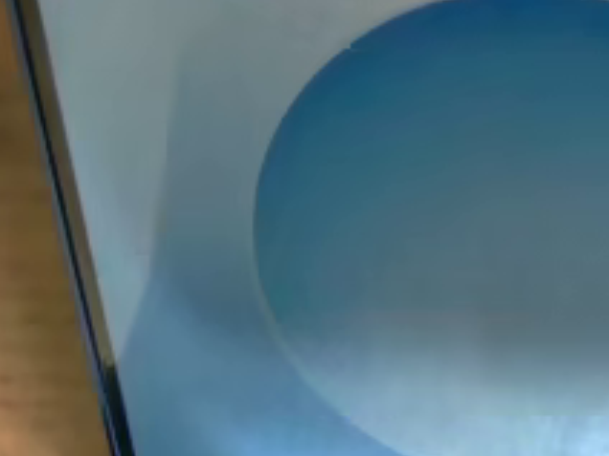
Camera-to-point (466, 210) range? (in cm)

About 7.6 centimetres

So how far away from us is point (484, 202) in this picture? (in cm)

About 7.5 centimetres

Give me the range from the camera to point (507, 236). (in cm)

About 7.6 centimetres

